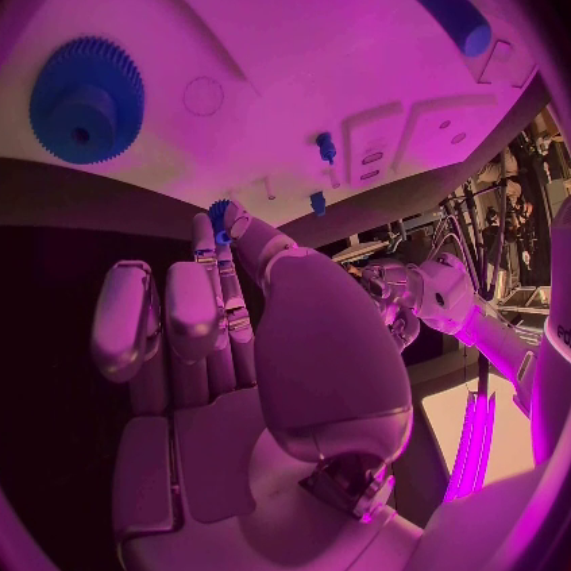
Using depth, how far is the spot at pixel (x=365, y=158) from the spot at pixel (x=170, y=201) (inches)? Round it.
8 inches
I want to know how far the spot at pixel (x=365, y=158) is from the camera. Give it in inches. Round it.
6 inches
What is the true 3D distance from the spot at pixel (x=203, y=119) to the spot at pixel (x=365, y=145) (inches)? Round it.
5 inches
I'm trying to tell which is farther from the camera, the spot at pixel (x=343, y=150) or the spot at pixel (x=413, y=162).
the spot at pixel (x=413, y=162)
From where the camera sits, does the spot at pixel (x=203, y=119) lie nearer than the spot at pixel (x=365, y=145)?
yes
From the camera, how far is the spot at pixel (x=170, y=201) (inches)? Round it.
6 inches
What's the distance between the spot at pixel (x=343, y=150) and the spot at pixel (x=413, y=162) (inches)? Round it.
5 inches
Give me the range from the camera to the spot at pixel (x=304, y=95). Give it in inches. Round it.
4 inches
